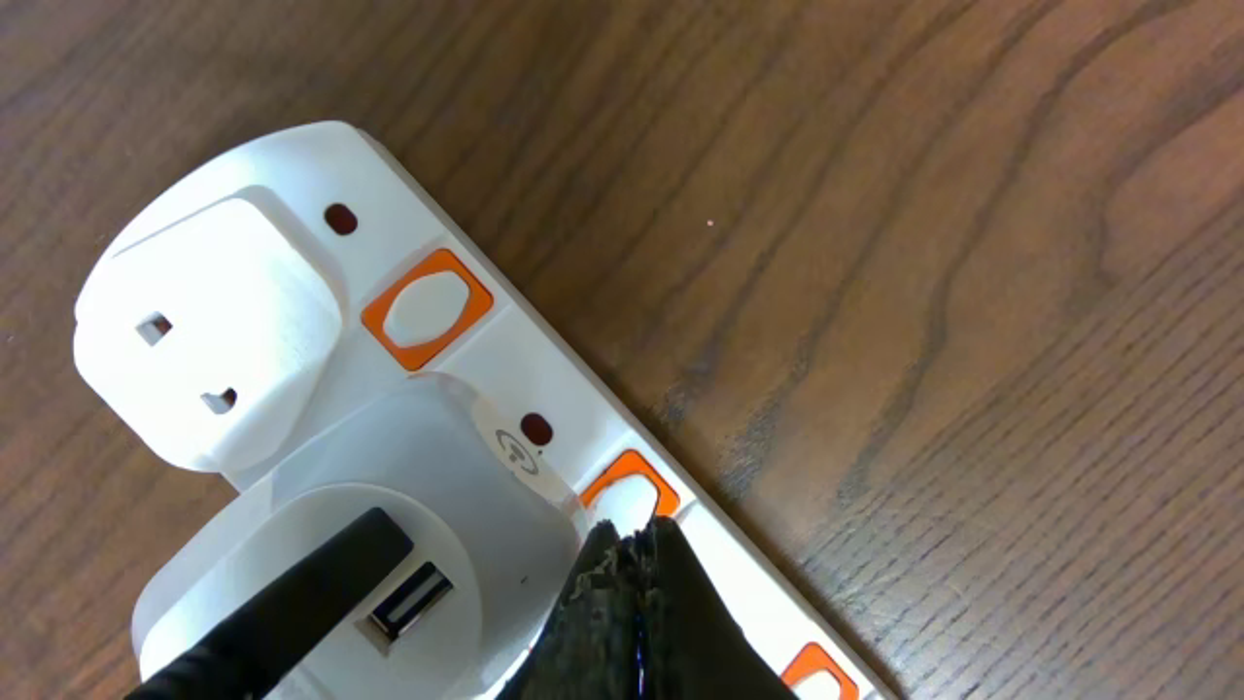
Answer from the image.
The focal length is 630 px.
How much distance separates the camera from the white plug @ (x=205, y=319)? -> 11.6cm
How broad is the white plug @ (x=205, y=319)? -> 4.5cm
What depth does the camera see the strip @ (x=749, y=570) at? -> 12.8cm
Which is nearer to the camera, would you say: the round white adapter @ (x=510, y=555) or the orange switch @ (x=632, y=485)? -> The round white adapter
